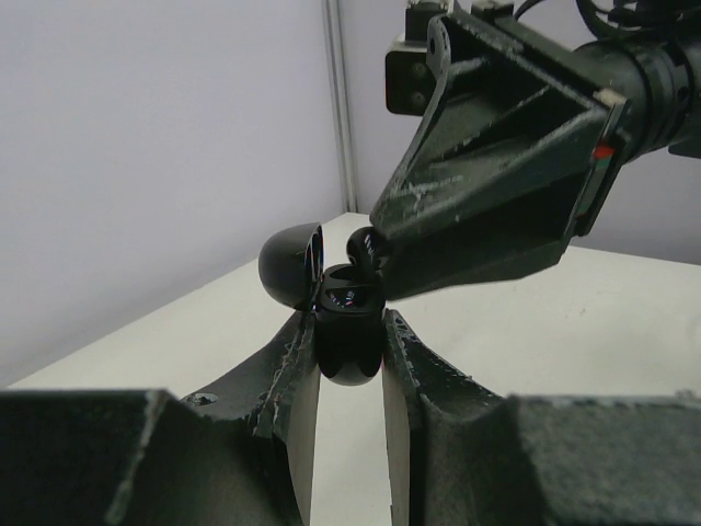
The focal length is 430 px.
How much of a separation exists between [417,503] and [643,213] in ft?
2.467

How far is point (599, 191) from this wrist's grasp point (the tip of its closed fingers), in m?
0.108

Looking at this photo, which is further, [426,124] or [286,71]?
[286,71]

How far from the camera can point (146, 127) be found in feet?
2.004

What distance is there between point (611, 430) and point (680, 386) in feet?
1.619

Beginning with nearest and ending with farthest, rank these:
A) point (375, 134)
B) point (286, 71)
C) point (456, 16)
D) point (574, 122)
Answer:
point (574, 122)
point (456, 16)
point (286, 71)
point (375, 134)

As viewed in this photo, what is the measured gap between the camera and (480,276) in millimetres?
169

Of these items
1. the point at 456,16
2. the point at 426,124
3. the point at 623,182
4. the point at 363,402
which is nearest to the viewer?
the point at 426,124

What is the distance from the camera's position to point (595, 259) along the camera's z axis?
66.0 centimetres

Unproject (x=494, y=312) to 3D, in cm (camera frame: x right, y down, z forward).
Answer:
(18.6, 5.9, 55.5)

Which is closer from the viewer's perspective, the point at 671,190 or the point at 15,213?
the point at 15,213

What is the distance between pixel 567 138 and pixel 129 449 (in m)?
0.143

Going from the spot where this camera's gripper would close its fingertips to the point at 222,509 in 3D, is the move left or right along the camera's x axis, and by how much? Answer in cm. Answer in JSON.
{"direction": "left", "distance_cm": 1.6}

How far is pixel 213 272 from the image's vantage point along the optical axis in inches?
29.48

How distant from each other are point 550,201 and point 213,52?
0.665 meters

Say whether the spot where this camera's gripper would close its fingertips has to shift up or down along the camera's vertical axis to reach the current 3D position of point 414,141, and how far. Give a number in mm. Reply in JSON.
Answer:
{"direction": "up", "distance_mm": 64}

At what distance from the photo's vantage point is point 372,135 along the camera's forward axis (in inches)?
35.80

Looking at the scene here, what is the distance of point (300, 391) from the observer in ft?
0.309

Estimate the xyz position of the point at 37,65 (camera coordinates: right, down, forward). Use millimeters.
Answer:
(-366, -236, 497)

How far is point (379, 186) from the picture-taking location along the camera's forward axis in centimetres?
95.2

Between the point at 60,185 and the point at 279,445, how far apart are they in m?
0.603

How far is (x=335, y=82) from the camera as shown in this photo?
89.6 centimetres

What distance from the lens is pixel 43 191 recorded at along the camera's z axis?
52.6 centimetres

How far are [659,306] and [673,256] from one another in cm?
18.4

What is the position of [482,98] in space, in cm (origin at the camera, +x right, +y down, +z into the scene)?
(5.2, -6.7, 17.0)

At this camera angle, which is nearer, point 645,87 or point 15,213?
point 645,87

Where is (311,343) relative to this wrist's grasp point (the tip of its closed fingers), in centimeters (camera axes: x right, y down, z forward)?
(-1.1, 0.2, -3.4)
